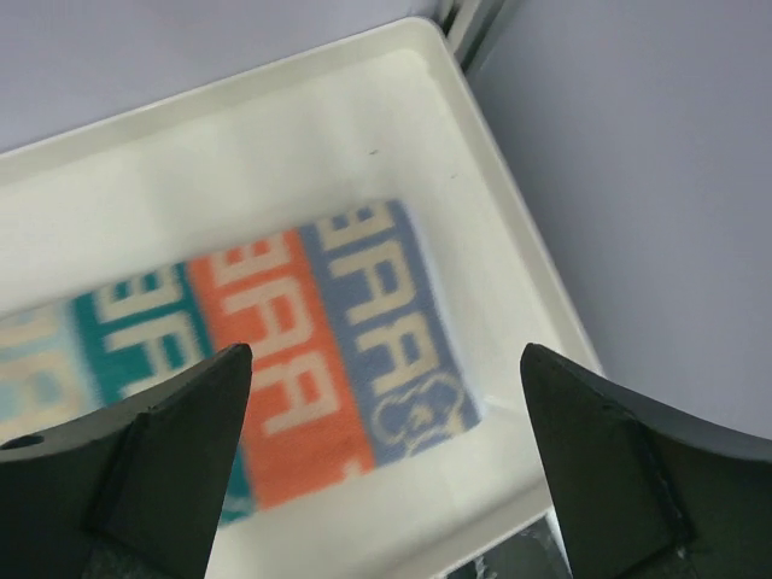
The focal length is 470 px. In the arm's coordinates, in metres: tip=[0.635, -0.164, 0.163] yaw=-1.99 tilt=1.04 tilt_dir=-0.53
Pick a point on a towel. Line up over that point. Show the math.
Towel: pixel (357, 385)
Going straight down, the gripper lands at: (351, 362)
Gap right in the picture ~ 0.004 m
Gap up in the picture ~ -0.012 m
Picture right, in the arm's axes = (cos(yaw), sin(yaw)) = (cos(-1.99), sin(-1.99)) = (-0.407, -0.913)
Picture up, in the arm's axes = (-sin(yaw), cos(yaw)) = (0.913, -0.407)
Move = gap right * picture right + gap up * picture up = 0.004 * (-0.407, -0.913) + (-0.012) * (0.913, -0.407) = (-0.013, 0.001) m
Target = tip + move = (0.635, -0.164) + (-0.013, 0.001) = (0.622, -0.163) m
Distance to move = sqrt((-0.013)**2 + 0.001**2) = 0.013 m
Lined up before moving (within 0.02 m)? 0.013 < 0.02, so yes
